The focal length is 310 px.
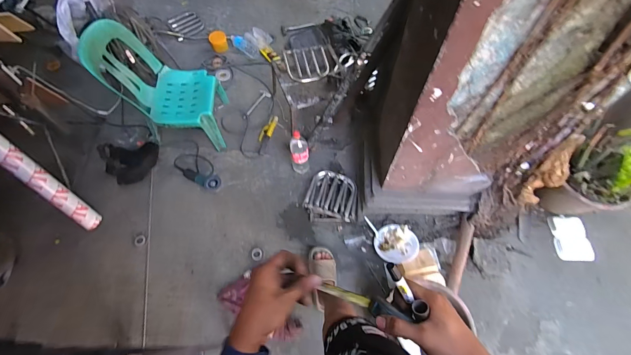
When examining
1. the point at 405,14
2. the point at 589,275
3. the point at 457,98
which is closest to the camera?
the point at 457,98

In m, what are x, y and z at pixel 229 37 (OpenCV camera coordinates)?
(-0.621, -1.014, 2.228)

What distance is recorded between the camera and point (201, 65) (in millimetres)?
2197

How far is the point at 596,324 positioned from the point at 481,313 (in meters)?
0.527

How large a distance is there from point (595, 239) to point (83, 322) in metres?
2.613

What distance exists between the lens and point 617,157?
1.365 meters

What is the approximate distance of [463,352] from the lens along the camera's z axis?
0.393m

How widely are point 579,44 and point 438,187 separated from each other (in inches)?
30.57

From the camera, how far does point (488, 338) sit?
1419 mm

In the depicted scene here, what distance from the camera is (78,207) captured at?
1564mm

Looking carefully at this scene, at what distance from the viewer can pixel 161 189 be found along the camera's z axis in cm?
172.6

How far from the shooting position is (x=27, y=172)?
134.1 centimetres

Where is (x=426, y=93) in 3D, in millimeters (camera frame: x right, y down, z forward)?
(335, -253, 926)

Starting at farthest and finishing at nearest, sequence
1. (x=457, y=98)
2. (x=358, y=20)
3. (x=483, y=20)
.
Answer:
1. (x=358, y=20)
2. (x=457, y=98)
3. (x=483, y=20)

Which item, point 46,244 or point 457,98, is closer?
point 457,98

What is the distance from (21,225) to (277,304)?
1.823 m

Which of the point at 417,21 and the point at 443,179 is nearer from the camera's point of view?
the point at 417,21

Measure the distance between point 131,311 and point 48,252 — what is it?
0.584 metres

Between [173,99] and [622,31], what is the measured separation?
183.3 cm

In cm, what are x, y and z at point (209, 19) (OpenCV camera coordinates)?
(-82.1, -122.3, 237.2)

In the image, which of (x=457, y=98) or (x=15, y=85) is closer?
(x=457, y=98)

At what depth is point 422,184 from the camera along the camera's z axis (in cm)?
143.9

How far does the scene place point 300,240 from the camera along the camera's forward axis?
1.628m
